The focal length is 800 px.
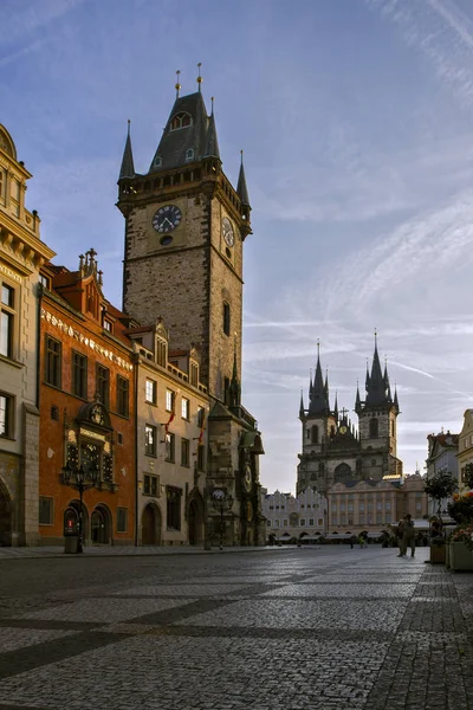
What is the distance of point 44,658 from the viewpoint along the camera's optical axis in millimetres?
5176

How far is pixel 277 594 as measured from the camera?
9734 millimetres

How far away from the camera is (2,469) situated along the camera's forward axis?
28141 mm

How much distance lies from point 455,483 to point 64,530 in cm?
3624

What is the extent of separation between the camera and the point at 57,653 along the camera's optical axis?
536cm

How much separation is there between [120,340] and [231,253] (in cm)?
2113

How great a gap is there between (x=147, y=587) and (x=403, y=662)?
6.90 m

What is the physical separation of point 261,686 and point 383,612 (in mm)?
3638

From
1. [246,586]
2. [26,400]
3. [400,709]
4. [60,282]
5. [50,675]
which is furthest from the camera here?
[60,282]

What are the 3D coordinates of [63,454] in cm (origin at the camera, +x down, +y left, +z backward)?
(409, 710, -3266)

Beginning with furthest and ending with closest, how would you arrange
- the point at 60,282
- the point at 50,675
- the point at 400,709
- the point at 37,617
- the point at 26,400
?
the point at 60,282 > the point at 26,400 > the point at 37,617 > the point at 50,675 > the point at 400,709

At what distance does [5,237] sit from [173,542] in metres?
22.7

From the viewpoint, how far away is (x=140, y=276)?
2223 inches

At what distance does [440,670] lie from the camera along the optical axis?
4.74m

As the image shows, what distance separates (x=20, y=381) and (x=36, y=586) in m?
18.8

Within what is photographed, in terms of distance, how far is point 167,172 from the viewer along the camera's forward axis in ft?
188

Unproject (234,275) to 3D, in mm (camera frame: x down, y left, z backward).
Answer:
(-5988, 133, -59781)

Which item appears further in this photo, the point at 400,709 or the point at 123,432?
the point at 123,432

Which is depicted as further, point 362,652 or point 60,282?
point 60,282

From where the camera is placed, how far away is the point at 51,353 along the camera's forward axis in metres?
32.3

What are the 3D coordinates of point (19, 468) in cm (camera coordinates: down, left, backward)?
(415, 797, -2927)

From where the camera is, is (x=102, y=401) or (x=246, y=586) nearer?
(x=246, y=586)

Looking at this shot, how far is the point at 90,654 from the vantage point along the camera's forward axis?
5.29 metres
